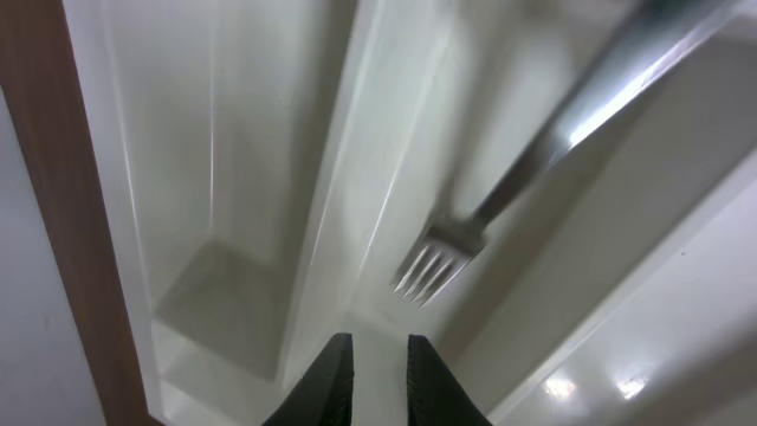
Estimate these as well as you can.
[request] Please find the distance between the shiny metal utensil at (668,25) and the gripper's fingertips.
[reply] 5.1 in
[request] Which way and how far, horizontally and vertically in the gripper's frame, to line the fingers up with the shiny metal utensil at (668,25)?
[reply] 3.5 in to the right, 2.9 in up
